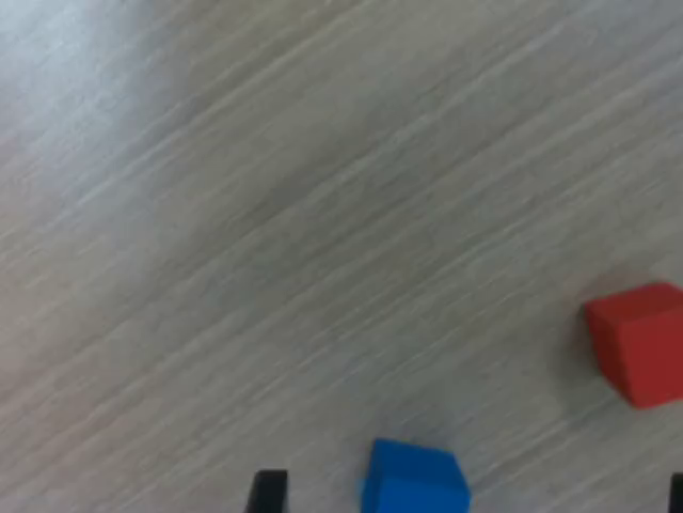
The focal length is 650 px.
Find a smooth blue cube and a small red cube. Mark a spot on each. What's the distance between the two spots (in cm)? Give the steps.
Smooth blue cube: pixel (411, 478), depth ≈ 18.4 cm
Small red cube: pixel (634, 325), depth ≈ 17.5 cm
Offset in the image plane ≈ 7.3 cm
Depth offset = 18.4 − 17.5 = 0.9 cm
Distance = √(offset in the image plane² + depth offset²) = √(7.3² + 0.9²) = 7.4 cm
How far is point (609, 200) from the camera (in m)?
0.194
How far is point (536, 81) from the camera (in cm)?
18.9
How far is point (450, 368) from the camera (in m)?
0.203
